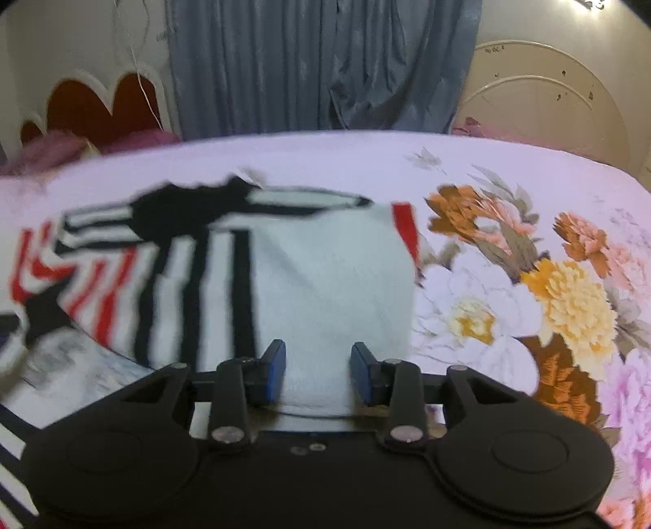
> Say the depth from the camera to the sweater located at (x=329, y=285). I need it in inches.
8.3
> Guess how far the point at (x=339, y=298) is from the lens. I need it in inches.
8.0
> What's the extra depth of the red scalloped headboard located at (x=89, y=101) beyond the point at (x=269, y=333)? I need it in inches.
38.4
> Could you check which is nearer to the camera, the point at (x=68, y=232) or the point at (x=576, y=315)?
point at (x=576, y=315)
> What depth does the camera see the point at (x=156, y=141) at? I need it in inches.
51.5
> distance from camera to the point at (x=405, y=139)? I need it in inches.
16.7
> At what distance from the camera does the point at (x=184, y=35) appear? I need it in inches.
39.1
